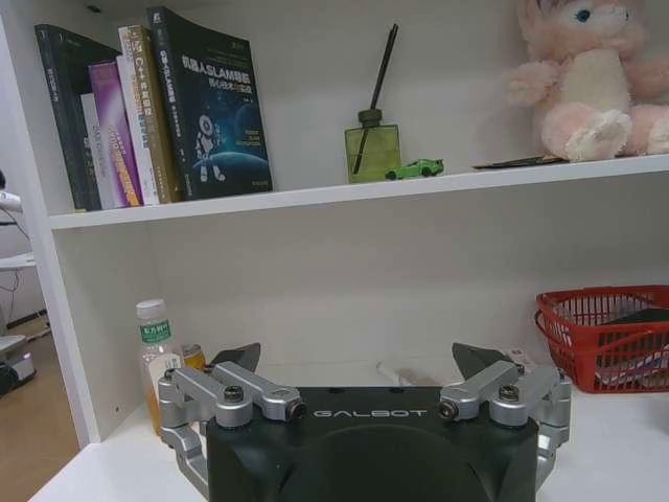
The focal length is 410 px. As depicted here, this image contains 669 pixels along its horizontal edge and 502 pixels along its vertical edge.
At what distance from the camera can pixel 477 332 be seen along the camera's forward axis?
75.9 centimetres

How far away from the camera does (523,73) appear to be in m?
0.575

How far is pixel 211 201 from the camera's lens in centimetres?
51.4

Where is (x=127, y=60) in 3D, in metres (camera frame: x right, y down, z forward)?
(-0.274, -0.258, 0.534)

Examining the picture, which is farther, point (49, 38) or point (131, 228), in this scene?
point (131, 228)

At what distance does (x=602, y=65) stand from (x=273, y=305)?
644 mm

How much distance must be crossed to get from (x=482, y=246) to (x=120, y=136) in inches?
23.71

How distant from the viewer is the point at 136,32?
479 mm

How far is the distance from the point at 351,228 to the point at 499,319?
31.6 centimetres

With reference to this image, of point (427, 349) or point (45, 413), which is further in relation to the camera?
point (45, 413)

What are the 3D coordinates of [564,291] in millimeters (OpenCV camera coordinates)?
(405, 61, 727)

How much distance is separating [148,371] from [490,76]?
0.693 meters

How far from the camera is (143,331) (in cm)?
56.0

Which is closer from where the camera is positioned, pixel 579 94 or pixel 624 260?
pixel 579 94

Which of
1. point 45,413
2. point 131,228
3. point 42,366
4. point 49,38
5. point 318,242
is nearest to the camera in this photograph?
point 49,38

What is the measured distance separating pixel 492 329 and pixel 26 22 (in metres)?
0.851

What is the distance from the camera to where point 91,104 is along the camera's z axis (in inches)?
22.92

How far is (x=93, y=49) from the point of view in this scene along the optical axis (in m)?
0.616

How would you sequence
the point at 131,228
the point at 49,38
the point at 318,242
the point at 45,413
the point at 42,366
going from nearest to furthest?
the point at 49,38 → the point at 131,228 → the point at 318,242 → the point at 45,413 → the point at 42,366

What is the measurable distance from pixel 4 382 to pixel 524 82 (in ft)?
10.278

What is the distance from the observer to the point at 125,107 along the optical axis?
56.9cm

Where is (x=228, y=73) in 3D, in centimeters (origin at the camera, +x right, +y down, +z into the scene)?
(-17.1, -28.9, 64.5)

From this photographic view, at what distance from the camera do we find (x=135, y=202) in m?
0.595
